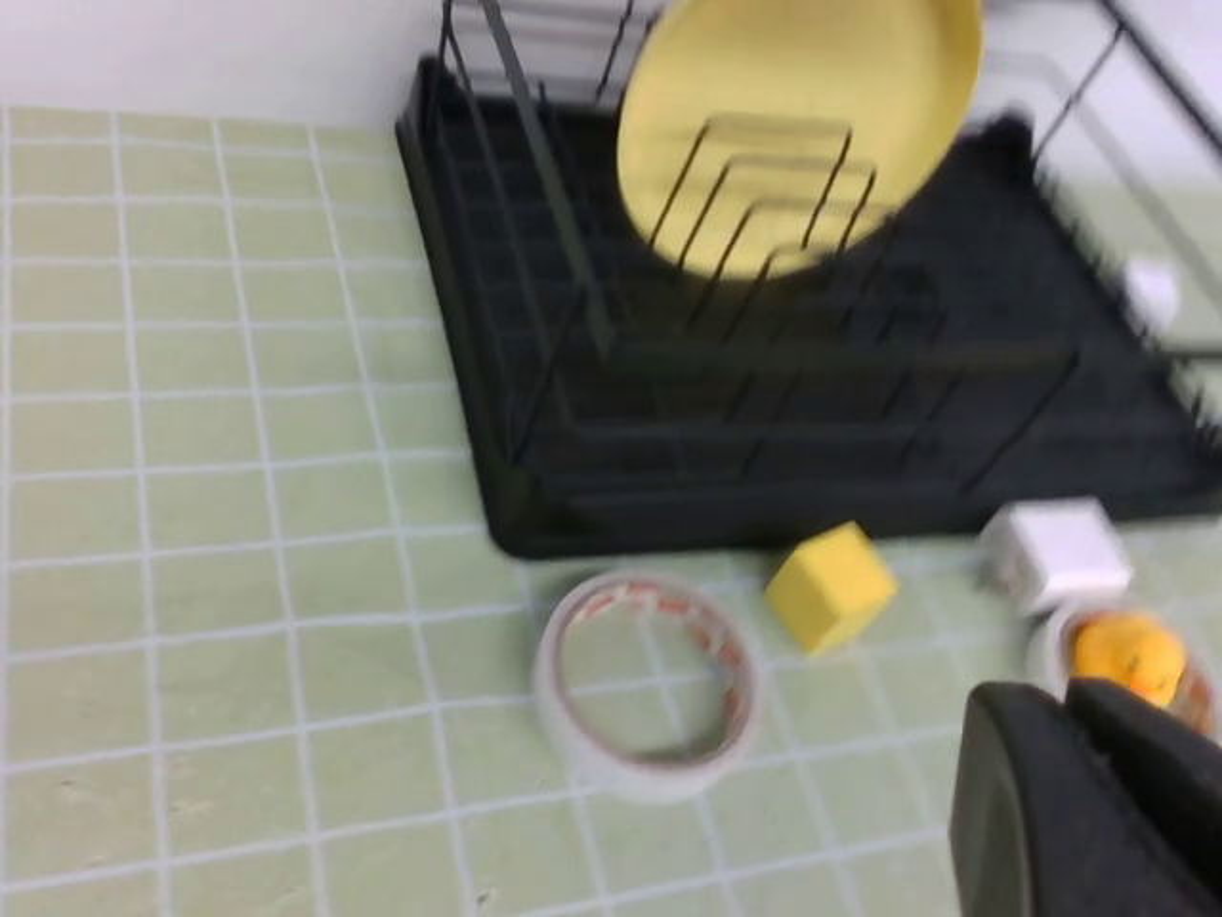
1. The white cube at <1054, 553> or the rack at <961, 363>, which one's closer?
the rack
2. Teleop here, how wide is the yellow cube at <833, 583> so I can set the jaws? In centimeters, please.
It's about 5.1 cm across.
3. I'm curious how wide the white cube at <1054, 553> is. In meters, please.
Just about 0.064 m.
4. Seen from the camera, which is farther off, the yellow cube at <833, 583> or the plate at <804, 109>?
That's the plate.
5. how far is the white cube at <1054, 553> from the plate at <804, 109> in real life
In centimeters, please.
It comes to 25.2 cm.
